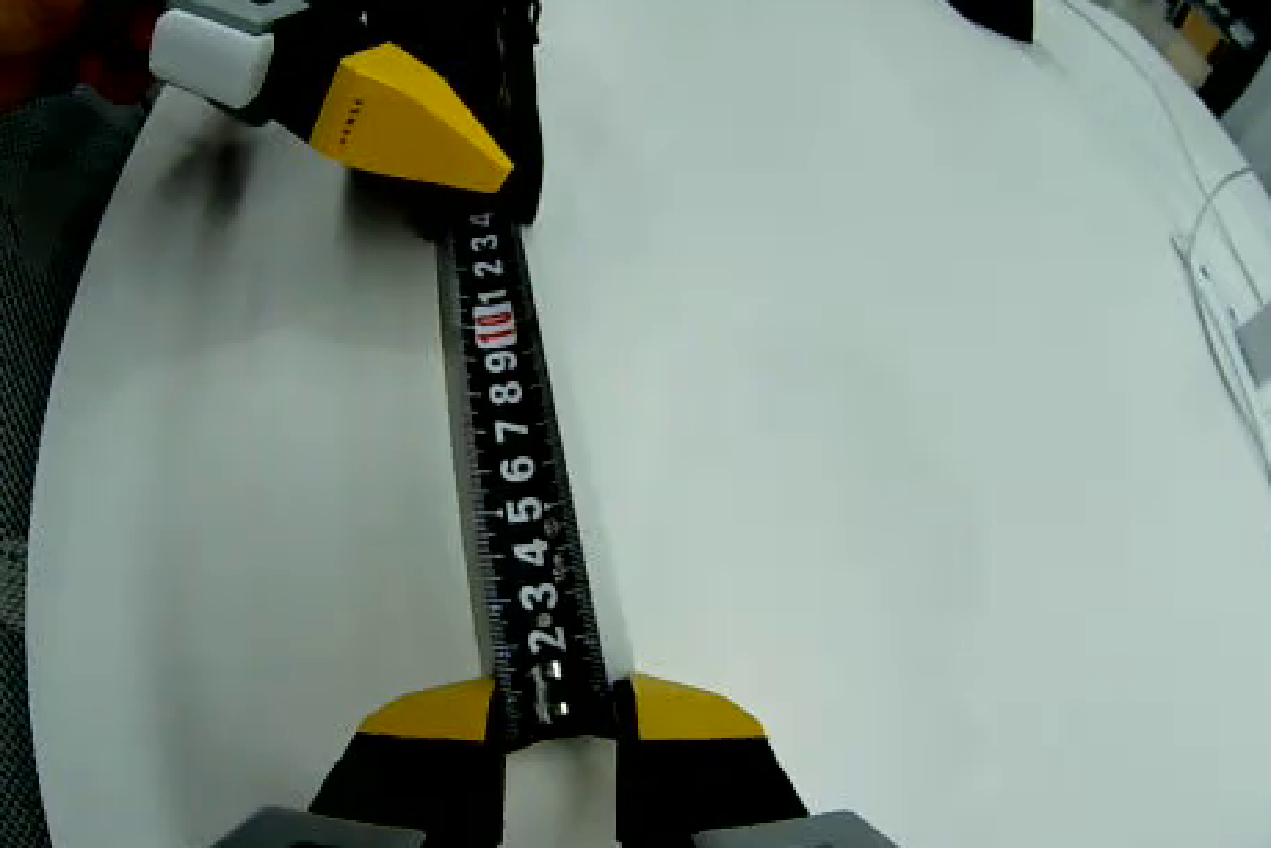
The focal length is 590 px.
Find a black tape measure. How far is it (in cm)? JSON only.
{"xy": [520, 528], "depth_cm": 12.0}
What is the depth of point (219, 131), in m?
0.213
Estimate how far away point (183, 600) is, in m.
0.131
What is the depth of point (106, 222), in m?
0.194
